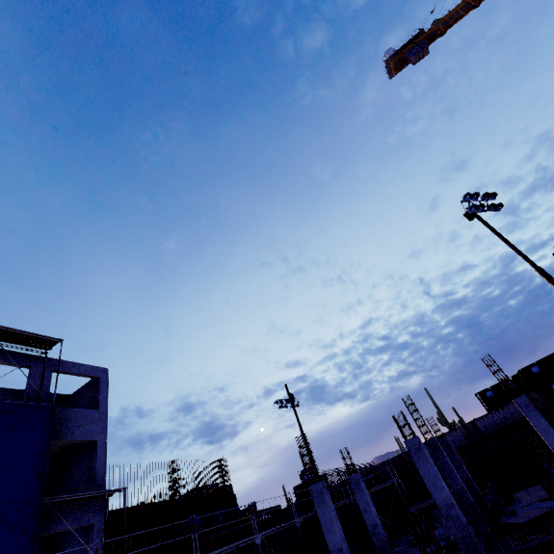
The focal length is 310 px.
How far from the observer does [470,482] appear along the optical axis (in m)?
18.9

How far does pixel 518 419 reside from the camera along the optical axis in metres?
35.1

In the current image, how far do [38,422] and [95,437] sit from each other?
14.2 ft

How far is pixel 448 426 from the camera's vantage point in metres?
47.4

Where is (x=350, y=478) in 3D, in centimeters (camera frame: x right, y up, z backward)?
(434, -1186, -1816)

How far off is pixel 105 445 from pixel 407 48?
60.8 meters

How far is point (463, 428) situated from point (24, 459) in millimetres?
42872

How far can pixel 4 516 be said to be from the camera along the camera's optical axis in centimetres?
1223

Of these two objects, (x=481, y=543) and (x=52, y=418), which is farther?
(x=52, y=418)

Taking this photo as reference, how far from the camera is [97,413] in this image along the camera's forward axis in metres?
19.2

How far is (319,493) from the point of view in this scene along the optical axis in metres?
14.2

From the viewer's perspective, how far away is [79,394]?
72.2 feet

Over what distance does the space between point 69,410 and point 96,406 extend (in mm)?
1812

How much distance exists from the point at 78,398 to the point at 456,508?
23.1 metres

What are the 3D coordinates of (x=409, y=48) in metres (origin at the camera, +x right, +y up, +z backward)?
(20.24, 34.68, -46.23)

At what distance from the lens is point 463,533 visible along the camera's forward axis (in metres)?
11.1

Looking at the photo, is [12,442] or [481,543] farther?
[12,442]

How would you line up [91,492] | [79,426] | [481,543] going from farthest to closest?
[79,426]
[91,492]
[481,543]

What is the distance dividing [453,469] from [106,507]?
1828 centimetres

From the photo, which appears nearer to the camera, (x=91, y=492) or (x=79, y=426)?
(x=91, y=492)

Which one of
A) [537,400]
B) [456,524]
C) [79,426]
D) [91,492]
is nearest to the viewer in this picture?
[456,524]

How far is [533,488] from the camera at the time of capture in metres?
18.6

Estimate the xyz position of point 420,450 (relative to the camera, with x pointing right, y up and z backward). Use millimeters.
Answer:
(5980, -7194, -12734)
